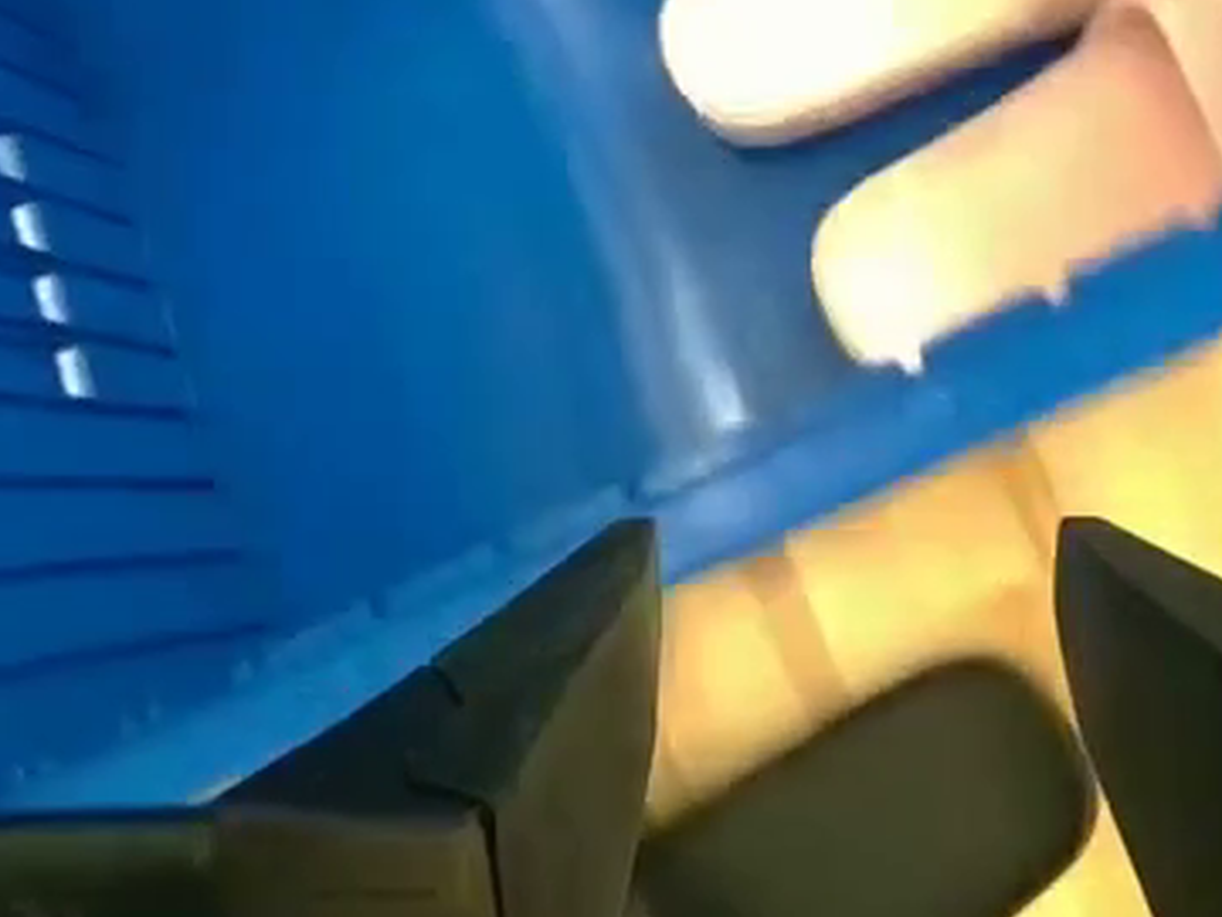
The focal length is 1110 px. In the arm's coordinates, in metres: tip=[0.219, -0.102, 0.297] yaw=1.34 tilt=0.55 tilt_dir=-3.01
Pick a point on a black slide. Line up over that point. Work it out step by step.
Black slide: at (870, 803)
Spot straight below the gripper: (988, 546)
Gap right in the image ≈ -0.041 m
Gap up in the image ≈ -0.088 m
Image right, in the arm's axes = (cos(yaw), sin(yaw)) = (cos(1.34), sin(1.34)) = (0.229, 0.973)
Image up, in the arm's axes = (-sin(yaw), cos(yaw)) = (-0.973, 0.229)
Move = gap right × image right + gap up × image up = -0.041 × (0.229, 0.973) + (-0.088) × (-0.973, 0.229) = (0.076, -0.060) m
New position = tip + move = (0.219, -0.102) + (0.076, -0.060) = (0.295, -0.162) m
Length of the move = √(0.076² + (-0.060)²) = 0.097 m
Already lined up (within 0.02 m)? 0.097 ≥ 0.02, so no
